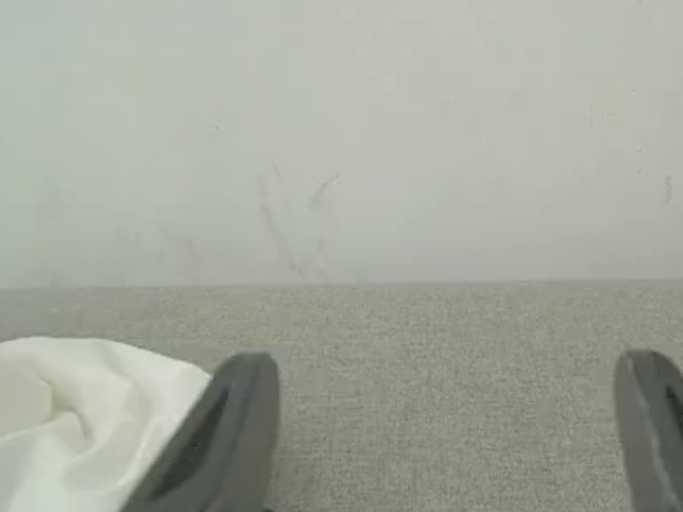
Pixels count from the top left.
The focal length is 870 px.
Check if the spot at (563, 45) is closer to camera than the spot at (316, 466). no
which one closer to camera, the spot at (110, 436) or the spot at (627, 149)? the spot at (110, 436)
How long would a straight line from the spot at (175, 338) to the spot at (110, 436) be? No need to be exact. about 0.13 metres
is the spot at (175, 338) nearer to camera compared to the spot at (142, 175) yes
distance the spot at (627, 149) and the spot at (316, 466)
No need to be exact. about 0.32 metres
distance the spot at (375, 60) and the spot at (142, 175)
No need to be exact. about 0.17 metres
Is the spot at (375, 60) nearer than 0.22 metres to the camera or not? no
